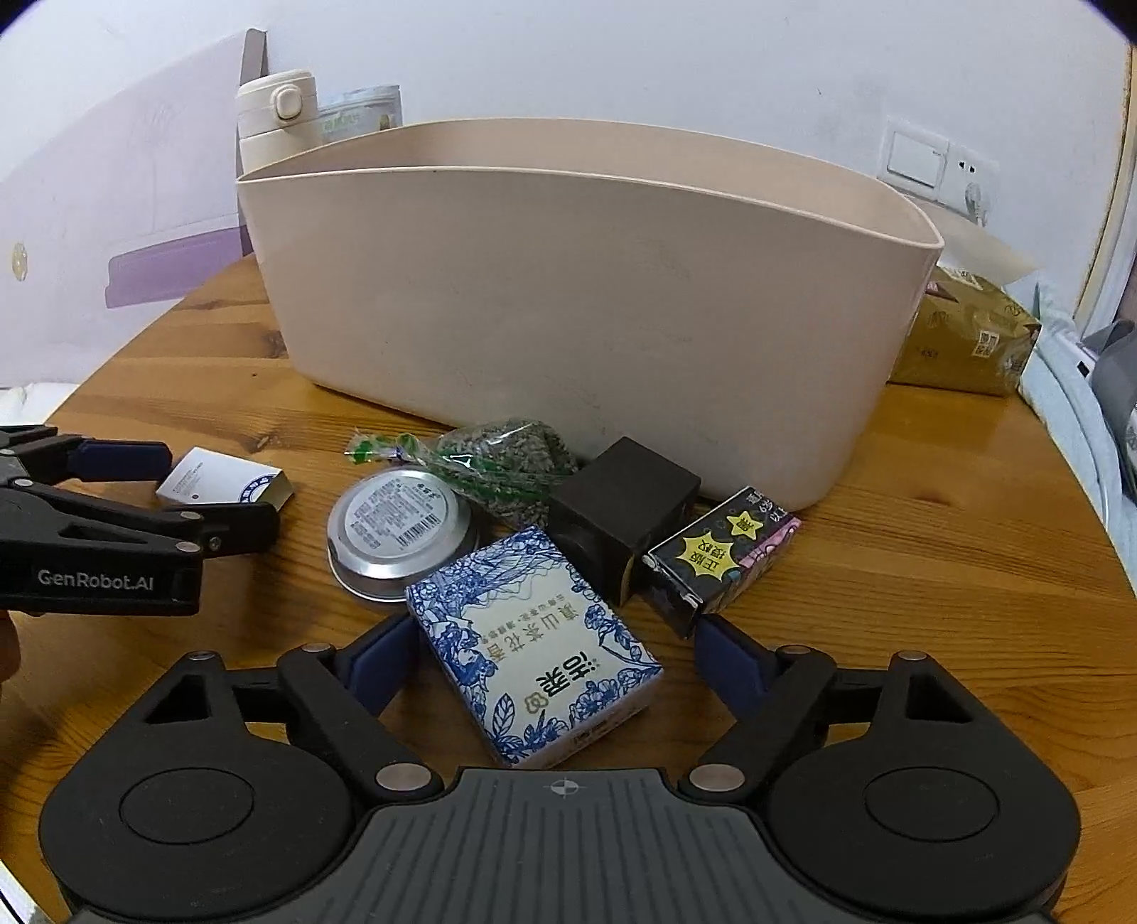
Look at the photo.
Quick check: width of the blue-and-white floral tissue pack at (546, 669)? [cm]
4.5 centimetres
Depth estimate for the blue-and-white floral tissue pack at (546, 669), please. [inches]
Estimated at 5.1 inches.
